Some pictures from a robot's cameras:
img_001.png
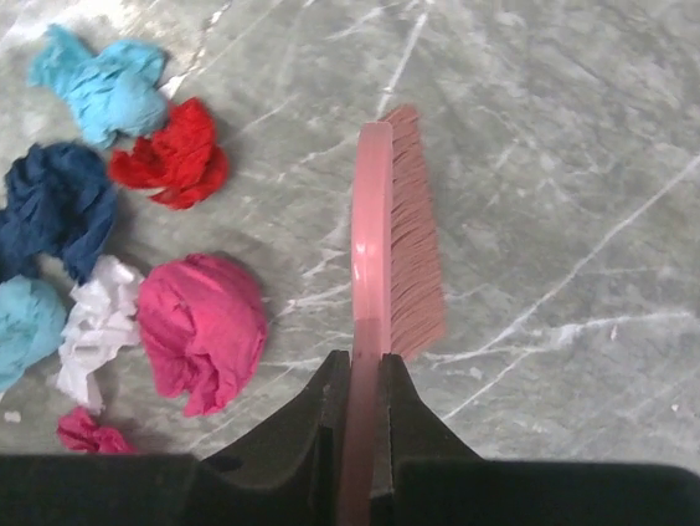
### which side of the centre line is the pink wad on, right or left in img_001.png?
left

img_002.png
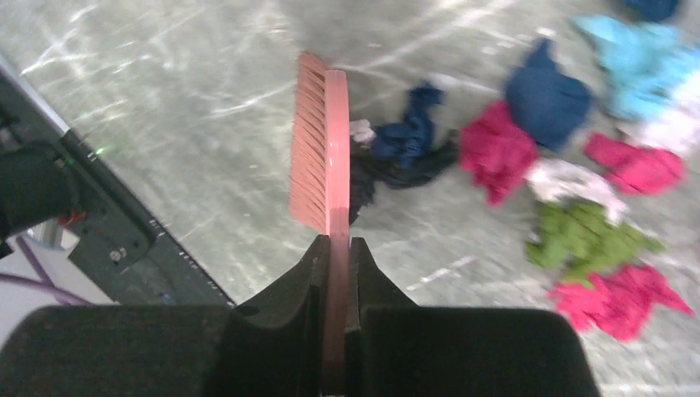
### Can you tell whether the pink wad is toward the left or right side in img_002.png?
right

